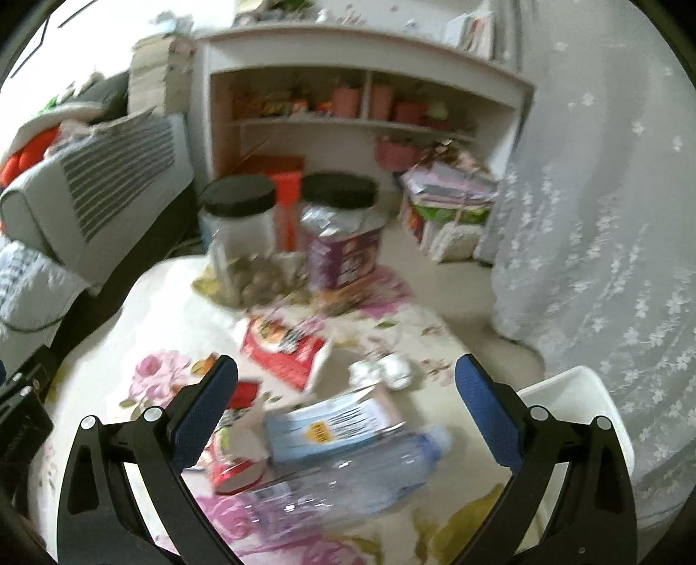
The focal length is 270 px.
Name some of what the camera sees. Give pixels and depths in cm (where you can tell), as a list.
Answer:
- red snack wrapper (287, 352): 24.9 cm
- white bin (579, 413)
- lace curtain (609, 217)
- pale blue packet (331, 430): 20.7 cm
- clear plastic bottle (348, 474)

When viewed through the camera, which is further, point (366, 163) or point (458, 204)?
point (366, 163)

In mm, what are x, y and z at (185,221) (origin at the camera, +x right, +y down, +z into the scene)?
(-635, -245, 882)

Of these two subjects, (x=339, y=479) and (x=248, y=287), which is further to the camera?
(x=248, y=287)

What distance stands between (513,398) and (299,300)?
319 mm

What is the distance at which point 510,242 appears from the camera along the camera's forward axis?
2.325 ft

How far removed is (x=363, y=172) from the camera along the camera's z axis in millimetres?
1127

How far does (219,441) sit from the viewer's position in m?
0.150

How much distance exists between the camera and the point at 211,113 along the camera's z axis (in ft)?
1.843

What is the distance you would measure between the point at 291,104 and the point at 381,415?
0.959 meters

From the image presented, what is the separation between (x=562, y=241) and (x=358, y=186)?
0.474m

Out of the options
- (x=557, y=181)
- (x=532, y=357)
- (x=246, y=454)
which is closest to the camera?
(x=246, y=454)

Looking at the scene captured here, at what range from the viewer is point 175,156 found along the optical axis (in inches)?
27.77

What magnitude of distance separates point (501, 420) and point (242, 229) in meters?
0.282

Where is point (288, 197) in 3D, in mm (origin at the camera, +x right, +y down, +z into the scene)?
(-185, -265, 784)

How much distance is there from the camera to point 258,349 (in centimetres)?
25.4

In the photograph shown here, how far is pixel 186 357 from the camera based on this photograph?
0.883 feet

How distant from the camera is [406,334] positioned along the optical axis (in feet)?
1.099
